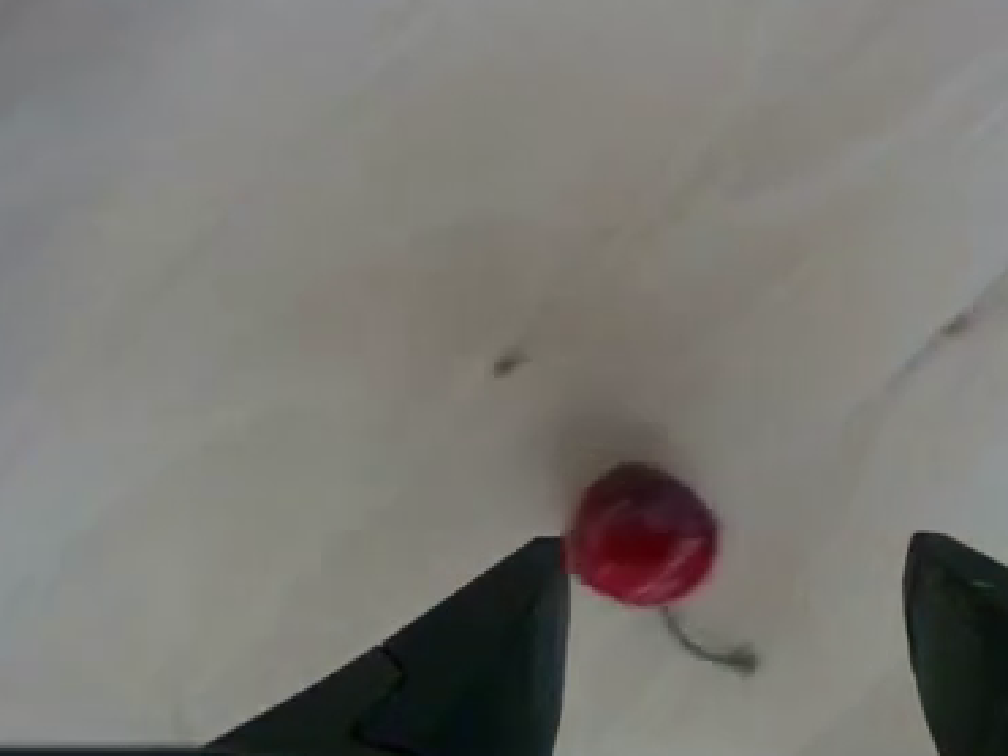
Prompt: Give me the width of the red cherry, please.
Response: 2.4 cm

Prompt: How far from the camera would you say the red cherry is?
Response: 14.1 cm

